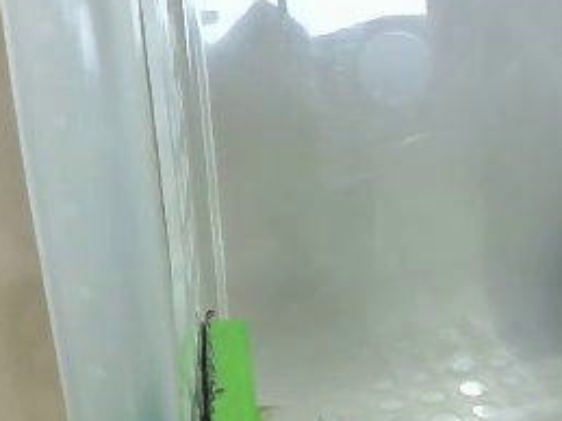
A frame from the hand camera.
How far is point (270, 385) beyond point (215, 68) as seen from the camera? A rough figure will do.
3 centimeters
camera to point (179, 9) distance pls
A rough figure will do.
16 centimeters
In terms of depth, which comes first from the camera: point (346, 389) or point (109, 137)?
point (109, 137)
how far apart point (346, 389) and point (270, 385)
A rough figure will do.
2 centimeters
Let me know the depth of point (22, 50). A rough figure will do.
7 centimeters
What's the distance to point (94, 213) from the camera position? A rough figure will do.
8 centimeters
